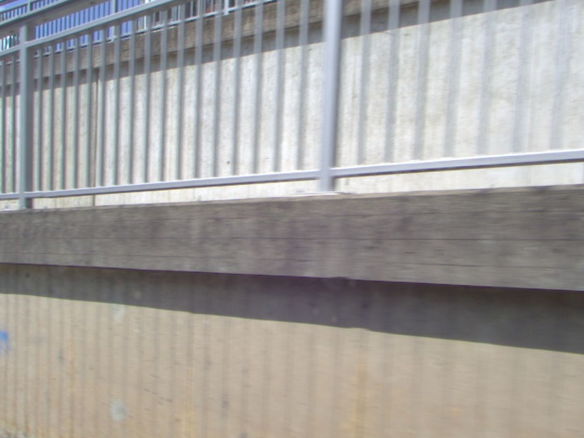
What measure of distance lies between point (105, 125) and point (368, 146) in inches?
70.0

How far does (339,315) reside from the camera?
2.24 meters

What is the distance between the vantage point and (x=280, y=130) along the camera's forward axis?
2.54 meters

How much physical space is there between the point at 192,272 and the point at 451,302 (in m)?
1.26

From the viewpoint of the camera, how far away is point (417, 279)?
1.97 m

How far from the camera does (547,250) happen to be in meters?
1.75

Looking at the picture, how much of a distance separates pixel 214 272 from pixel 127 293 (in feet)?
2.48

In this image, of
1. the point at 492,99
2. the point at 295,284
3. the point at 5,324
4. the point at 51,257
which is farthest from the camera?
the point at 5,324

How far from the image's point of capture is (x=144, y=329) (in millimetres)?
2881

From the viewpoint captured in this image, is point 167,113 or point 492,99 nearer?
point 492,99

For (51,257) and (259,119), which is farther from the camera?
(51,257)

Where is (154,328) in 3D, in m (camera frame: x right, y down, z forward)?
(-0.76, 0.58, 2.86)

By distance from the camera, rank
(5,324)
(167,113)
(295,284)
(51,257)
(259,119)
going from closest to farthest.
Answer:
1. (295,284)
2. (259,119)
3. (167,113)
4. (51,257)
5. (5,324)

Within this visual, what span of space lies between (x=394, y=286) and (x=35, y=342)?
259 cm

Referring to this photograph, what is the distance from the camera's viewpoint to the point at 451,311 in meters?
2.00

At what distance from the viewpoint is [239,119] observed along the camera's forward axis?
2.69 meters

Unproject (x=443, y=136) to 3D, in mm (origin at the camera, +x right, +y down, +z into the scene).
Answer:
(1641, -856, 5726)

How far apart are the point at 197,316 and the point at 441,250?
1.34 metres

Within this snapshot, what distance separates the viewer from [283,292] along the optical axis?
2408 mm

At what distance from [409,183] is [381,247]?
3.99 m

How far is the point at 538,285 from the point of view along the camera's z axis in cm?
175

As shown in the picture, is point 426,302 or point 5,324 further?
point 5,324

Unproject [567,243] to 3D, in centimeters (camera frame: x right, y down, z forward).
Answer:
(92, 8, 172)
